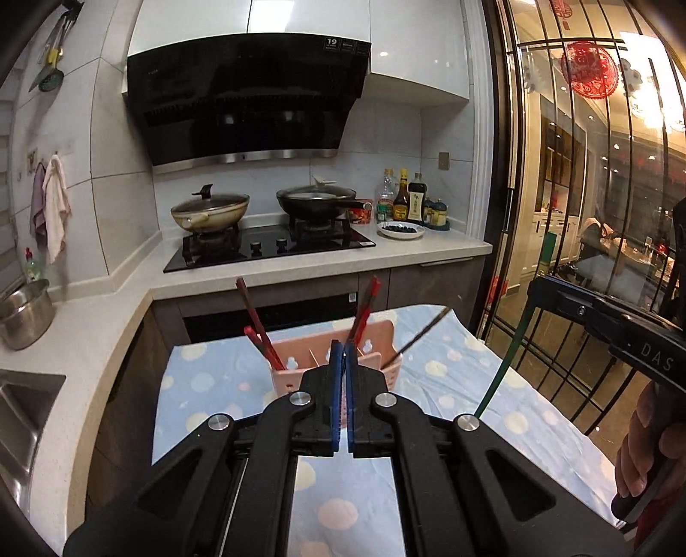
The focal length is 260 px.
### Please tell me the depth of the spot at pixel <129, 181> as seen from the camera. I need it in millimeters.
700 mm

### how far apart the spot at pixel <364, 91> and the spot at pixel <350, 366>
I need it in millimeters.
1282 mm

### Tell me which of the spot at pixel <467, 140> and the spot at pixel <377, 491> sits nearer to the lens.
The spot at pixel <377, 491>

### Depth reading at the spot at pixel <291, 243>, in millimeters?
959 mm

